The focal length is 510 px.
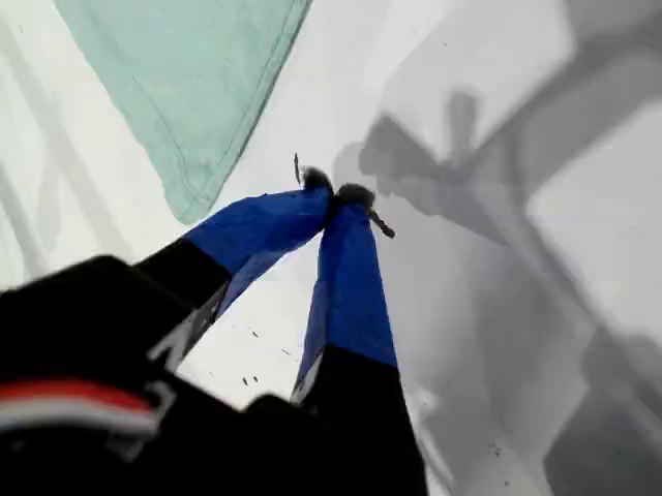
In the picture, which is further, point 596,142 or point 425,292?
point 425,292

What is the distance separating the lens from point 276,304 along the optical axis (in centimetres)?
27.1

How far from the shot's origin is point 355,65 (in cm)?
20.7

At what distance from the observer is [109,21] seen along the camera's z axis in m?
0.328

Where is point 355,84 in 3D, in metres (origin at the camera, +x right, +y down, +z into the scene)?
(0.011, -0.068, 0.209)

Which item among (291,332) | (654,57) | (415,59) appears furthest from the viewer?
(291,332)

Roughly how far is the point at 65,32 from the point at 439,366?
0.356 meters

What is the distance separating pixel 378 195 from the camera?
212 millimetres

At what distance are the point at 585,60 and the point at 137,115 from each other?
26.9 cm

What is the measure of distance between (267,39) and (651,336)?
0.634 ft

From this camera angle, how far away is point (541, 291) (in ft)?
0.572

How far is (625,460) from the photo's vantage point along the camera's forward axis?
0.544ft

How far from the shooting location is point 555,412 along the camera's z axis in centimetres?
17.9

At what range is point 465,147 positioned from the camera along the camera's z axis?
0.182m

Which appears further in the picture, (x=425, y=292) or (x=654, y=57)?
(x=425, y=292)

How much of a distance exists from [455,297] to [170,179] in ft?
0.659

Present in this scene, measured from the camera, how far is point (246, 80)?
0.826 ft

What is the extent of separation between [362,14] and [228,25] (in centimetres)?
8.3

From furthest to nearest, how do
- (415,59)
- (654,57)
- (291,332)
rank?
1. (291,332)
2. (415,59)
3. (654,57)

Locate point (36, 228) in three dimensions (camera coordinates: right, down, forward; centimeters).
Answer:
(-28.1, -1.9, 49.4)

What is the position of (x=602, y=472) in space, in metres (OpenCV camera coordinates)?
(0.092, 0.076, 0.172)

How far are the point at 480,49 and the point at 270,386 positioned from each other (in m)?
0.203
